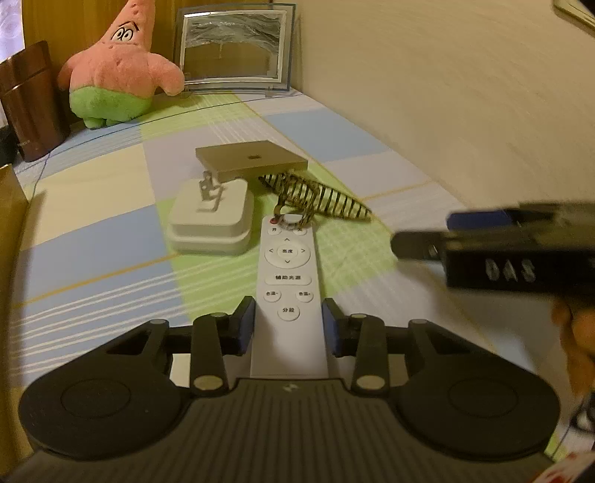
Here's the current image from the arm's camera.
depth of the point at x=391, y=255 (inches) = 8.3
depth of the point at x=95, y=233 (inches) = 8.1
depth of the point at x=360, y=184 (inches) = 10.7
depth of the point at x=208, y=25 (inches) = 14.6
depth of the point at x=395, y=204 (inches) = 10.0
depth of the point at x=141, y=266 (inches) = 7.4
